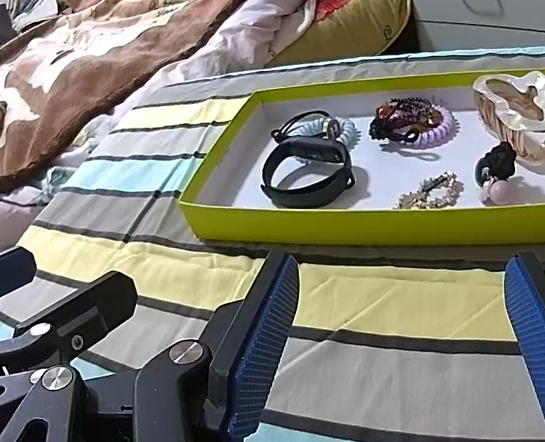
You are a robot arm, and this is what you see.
depth from camera for the spot at pixel (170, 336)
[A] 10.8 inches
[B] 18.5 inches
=> [A] 10.8 inches
depth from camera for the spot at pixel (340, 27)
[A] 81.0 inches
[B] 37.7 inches
[C] 8.2 inches
[D] 17.5 inches
=> [B] 37.7 inches
depth from camera for the spot at pixel (288, 441)
[A] 5.3 inches
[B] 11.9 inches
[C] 8.0 inches
=> [C] 8.0 inches
depth from camera for the spot at pixel (34, 132)
[A] 18.0 inches
[B] 30.0 inches
[C] 83.4 inches
[D] 50.0 inches
=> [B] 30.0 inches
depth from camera for the spot at pixel (215, 272)
[A] 5.5 inches
[B] 25.5 inches
[C] 11.8 inches
=> [C] 11.8 inches
depth from camera for the spot at pixel (247, 258)
[A] 5.6 inches
[B] 11.7 inches
=> [B] 11.7 inches
In this picture, how far from the camera is the spot at pixel (307, 217)?
[A] 44.0 inches
[B] 21.5 inches
[C] 10.5 inches
=> [C] 10.5 inches
